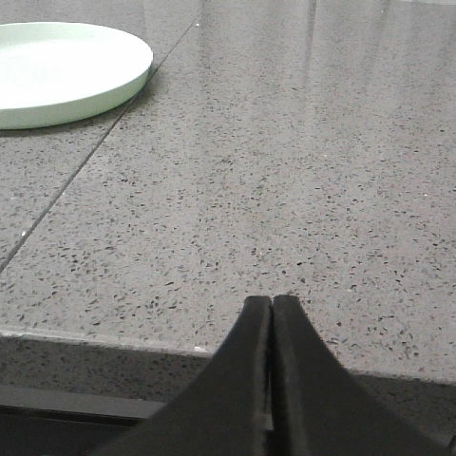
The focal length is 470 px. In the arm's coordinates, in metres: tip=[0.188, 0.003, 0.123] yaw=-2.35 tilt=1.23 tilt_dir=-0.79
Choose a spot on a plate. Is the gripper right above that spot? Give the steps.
Plate: at (47, 72)
Going straight down, the gripper lands at: (261, 432)
Gap right in the picture ≈ -0.185 m
Gap up in the picture ≈ 0.302 m
Picture right, in the arm's axes = (cos(yaw), sin(yaw)) = (cos(-2.35), sin(-2.35)) = (-0.703, -0.711)
Picture up, in the arm's axes = (-sin(yaw), cos(yaw)) = (0.711, -0.703)
Move = gap right · picture right + gap up · picture up = -0.185 · (-0.703, -0.711) + 0.302 · (0.711, -0.703) = (0.345, -0.081) m
Target = tip + move = (0.188, 0.003) + (0.345, -0.081) = (0.533, -0.078) m
Distance to move = √(0.345² + (-0.081)²) = 0.354 m
Lined up (within 0.02 m)? 0.354 ≥ 0.02, so no
